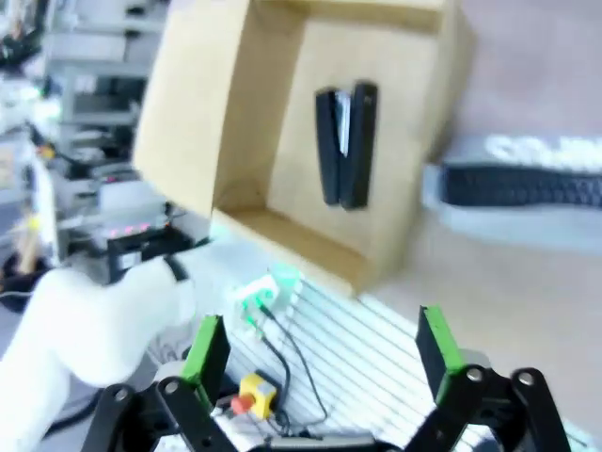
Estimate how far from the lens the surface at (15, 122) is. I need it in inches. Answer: Around 49.9 in.
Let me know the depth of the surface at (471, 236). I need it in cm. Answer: Close to 27.3 cm.
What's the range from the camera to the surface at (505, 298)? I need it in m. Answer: Looks like 0.261 m.
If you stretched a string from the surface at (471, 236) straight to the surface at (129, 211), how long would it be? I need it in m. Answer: It comes to 2.134 m.
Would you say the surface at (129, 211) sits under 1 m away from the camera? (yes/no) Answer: no
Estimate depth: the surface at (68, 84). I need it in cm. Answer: The surface at (68, 84) sits about 135.4 cm away.
